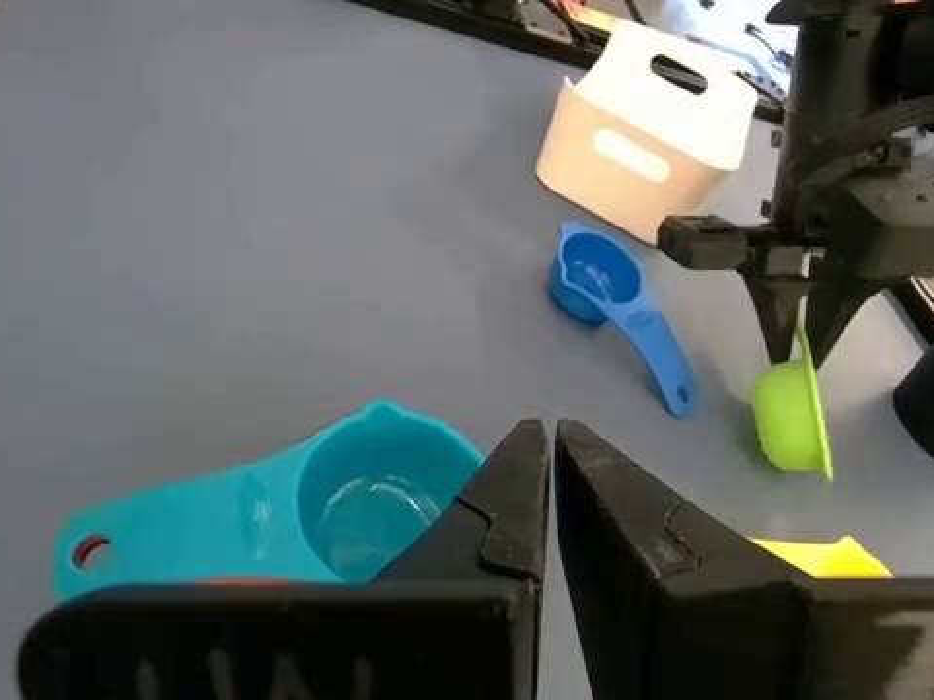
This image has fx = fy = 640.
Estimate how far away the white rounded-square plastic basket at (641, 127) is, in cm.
43.3
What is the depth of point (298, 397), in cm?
30.3
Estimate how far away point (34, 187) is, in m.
0.33
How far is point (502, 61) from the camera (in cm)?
61.0
